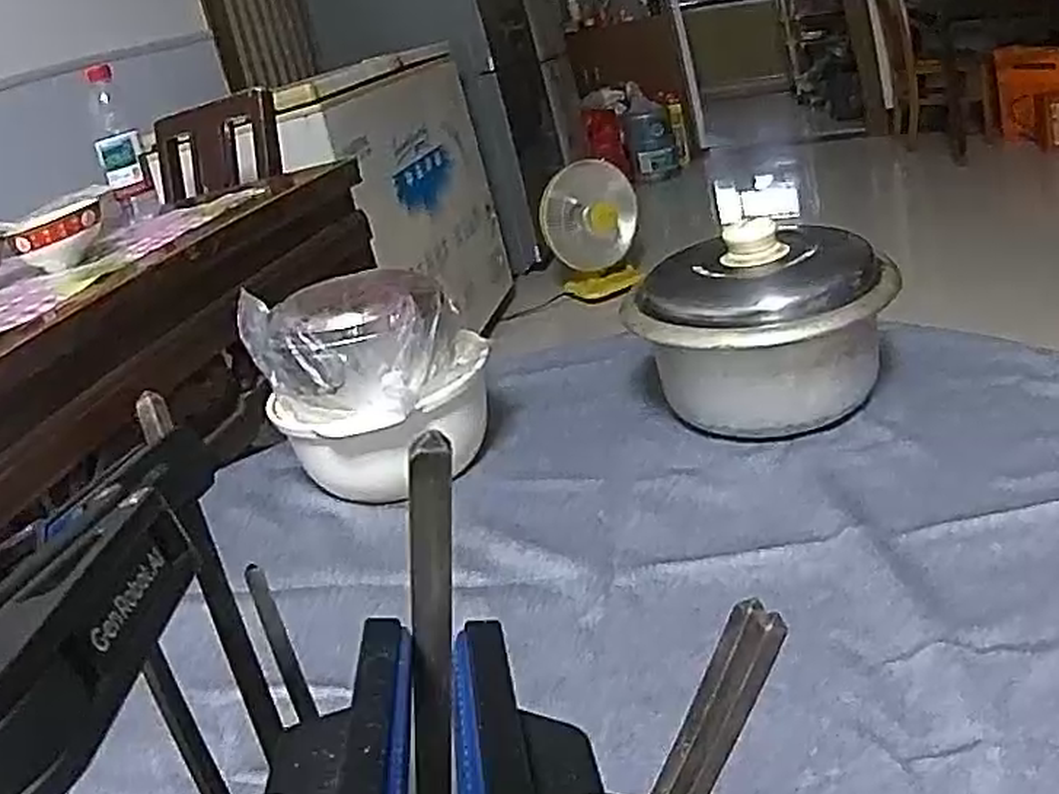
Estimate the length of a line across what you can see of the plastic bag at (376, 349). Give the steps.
Physical size ≈ 17.1 cm
Edges: (260, 369), (474, 333)
Size in pixels = √((474 − 260)² + (369 − 333)²) = 217 px
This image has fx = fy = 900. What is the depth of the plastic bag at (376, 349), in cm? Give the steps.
Distance = focal length × physical size / size in pixels = 900 × 17.1 / 217 = 70.9 cm
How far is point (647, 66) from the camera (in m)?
4.43
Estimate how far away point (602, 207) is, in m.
2.76
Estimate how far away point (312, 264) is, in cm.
106.7
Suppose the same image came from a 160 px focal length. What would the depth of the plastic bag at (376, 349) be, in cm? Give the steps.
Distance = focal length × physical size / size in pixels = 160 × 17.1 / 217 = 12.6 cm
